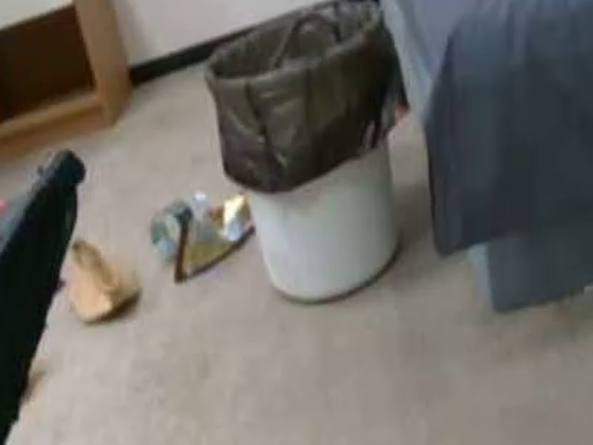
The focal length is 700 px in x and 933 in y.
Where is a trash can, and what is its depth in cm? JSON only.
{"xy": [308, 85], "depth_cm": 86.7}
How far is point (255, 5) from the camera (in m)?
2.19
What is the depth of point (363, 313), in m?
0.94
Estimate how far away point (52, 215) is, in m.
0.11
